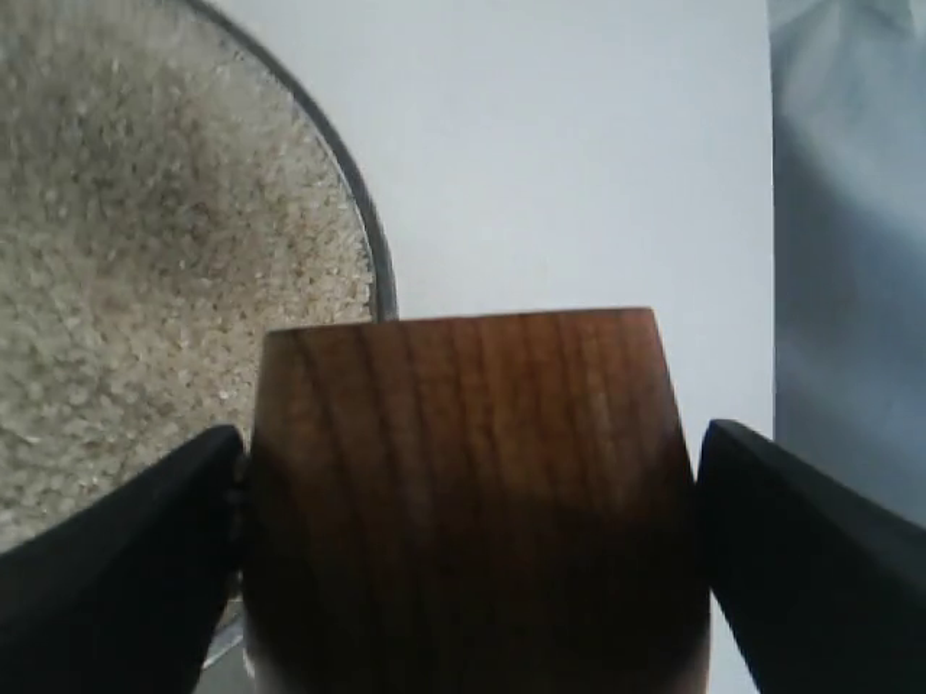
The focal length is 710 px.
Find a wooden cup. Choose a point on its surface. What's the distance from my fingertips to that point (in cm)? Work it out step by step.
Where the fingertips would meet: at (471, 516), depth ~ 12.0 cm
Wooden cup: at (470, 521), depth ~ 8.3 cm
Ahead = object depth - fingertip depth = 8.3 - 12.0 = -3.7 cm
Right of the fingertips ~ -0.1 cm
Down from the fingertips ~ -1.0 cm
Total distance = sqrt(ahead**2 + right**2 + down**2) = sqrt((-3.7)**2 + (-0.1)**2 + (-1.0)**2) = 3.8 cm
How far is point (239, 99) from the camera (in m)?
0.234
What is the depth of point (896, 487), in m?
0.551
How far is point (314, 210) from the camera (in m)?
0.246
